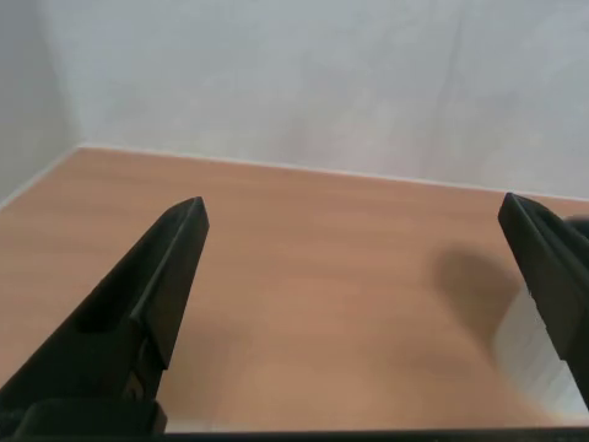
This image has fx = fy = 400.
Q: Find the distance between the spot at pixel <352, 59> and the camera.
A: Approx. 76.1 centimetres
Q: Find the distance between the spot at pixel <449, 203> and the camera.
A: Approx. 83.0 centimetres
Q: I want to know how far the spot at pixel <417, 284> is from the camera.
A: Approx. 61.9 centimetres
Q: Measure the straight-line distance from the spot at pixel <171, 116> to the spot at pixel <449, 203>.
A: Approx. 62.1 centimetres
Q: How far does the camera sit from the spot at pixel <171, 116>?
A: Approx. 86.4 centimetres
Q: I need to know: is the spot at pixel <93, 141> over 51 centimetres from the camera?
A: Yes
